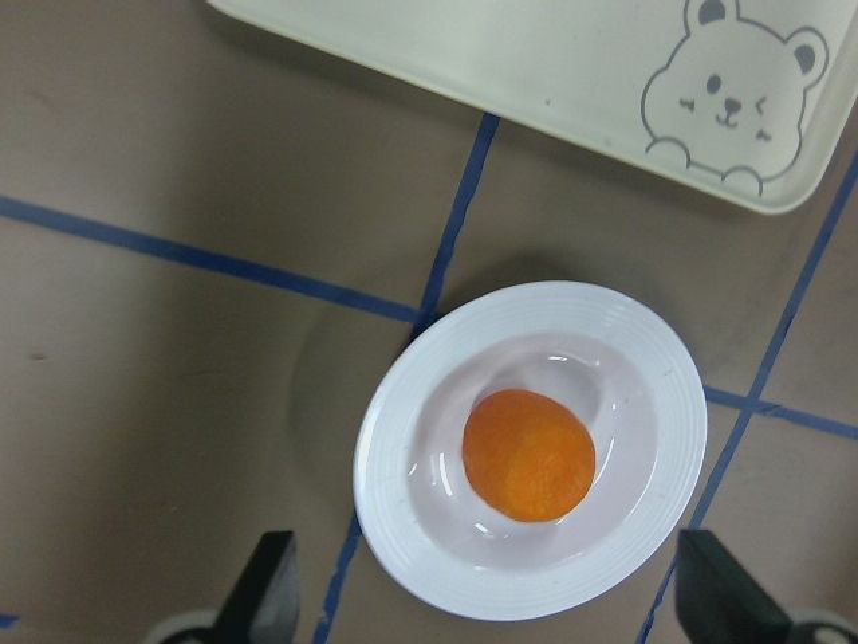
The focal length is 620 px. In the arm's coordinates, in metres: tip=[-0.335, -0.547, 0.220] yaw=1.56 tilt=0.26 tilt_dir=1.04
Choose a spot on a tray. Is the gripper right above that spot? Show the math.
Tray: pixel (725, 97)
Spot straight below the gripper: (373, 340)
Offset right in the image ≈ 0.213 m
Offset up in the image ≈ 0.134 m
Image right, in the arm's axes = (cos(yaw), sin(yaw)) = (cos(1.56), sin(1.56)) = (0.011, 1.000)
Image up, in the arm's axes = (-sin(yaw), cos(yaw)) = (-1.000, 0.011)
Move = offset right × image right + offset up × image up = 0.213 × (0.011, 1.000) + 0.134 × (-1.000, 0.011) = (-0.132, 0.214) m
New position = tip + move = (-0.335, -0.547) + (-0.132, 0.214) = (-0.467, -0.333) m
Distance to move = √((-0.132)² + 0.214²) = 0.251 m
Lined up (within 0.02 m)? 0.251 ≥ 0.02, so no
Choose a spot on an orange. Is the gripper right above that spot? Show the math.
Orange: pixel (528, 452)
Spot straight below the gripper: (373, 340)
Offset right in the image ≈ 0.072 m
Offset up in the image ≈ -0.050 m
Image right, in the arm's axes = (cos(yaw), sin(yaw)) = (cos(1.56), sin(1.56)) = (0.011, 1.000)
Image up, in the arm's axes = (-sin(yaw), cos(yaw)) = (-1.000, 0.011)
Move = offset right × image right + offset up × image up = 0.072 × (0.011, 1.000) + (-0.050) × (-1.000, 0.011) = (0.051, 0.071) m
New position = tip + move = (-0.335, -0.547) + (0.051, 0.071) = (-0.284, -0.476) m
Distance to move = √(0.051² + 0.071²) = 0.087 m
Lined up (within 0.02 m)? 0.087 ≥ 0.02, so no
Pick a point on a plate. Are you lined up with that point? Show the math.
Plate: pixel (577, 342)
Spot straight below the gripper: (373, 340)
Offset right in the image ≈ 0.118 m
Offset up in the image ≈ -0.005 m
Image right, in the arm's axes = (cos(yaw), sin(yaw)) = (cos(1.56), sin(1.56)) = (0.011, 1.000)
Image up, in the arm's axes = (-sin(yaw), cos(yaw)) = (-1.000, 0.011)
Move = offset right × image right + offset up × image up = 0.118 × (0.011, 1.000) + (-0.005) × (-1.000, 0.011) = (0.006, 0.118) m
New position = tip + move = (-0.335, -0.547) + (0.006, 0.118) = (-0.329, -0.429) m
Distance to move = √(0.006² + 0.118²) = 0.118 m
Lined up (within 0.02 m)? 0.118 ≥ 0.02, so no
